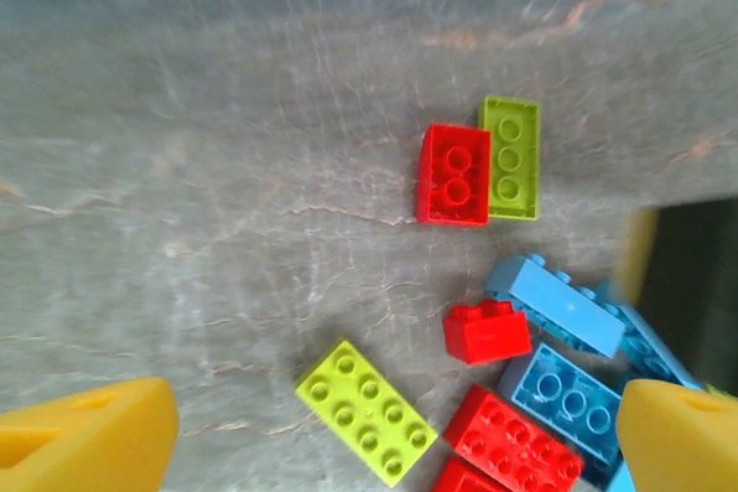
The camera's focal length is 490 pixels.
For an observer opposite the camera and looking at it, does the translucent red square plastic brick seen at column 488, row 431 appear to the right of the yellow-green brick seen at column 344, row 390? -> no
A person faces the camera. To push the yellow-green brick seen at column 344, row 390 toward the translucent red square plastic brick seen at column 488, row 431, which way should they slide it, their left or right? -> left
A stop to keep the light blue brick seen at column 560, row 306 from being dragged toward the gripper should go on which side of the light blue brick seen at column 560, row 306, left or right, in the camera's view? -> left
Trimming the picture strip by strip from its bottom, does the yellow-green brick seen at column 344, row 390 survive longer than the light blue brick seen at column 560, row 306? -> no
